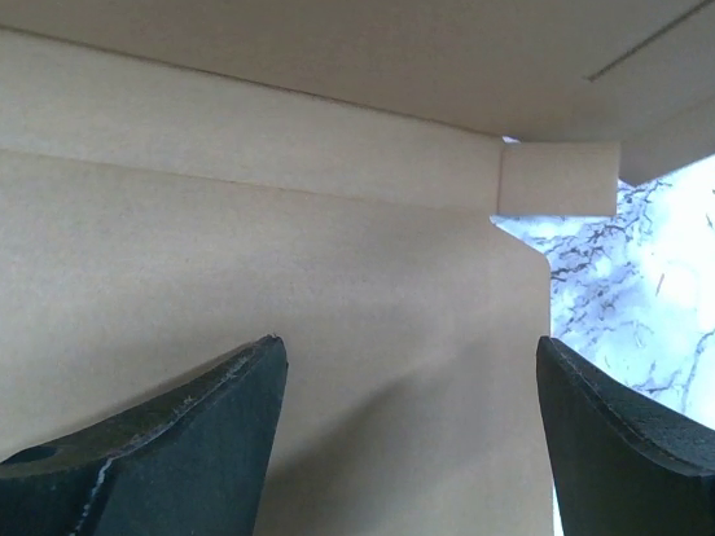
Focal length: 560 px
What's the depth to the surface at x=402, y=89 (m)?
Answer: approximately 0.16 meters
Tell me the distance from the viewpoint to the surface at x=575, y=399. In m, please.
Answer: approximately 0.10 meters
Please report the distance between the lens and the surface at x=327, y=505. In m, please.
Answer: approximately 0.16 meters
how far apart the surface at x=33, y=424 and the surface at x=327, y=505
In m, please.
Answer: approximately 0.08 meters
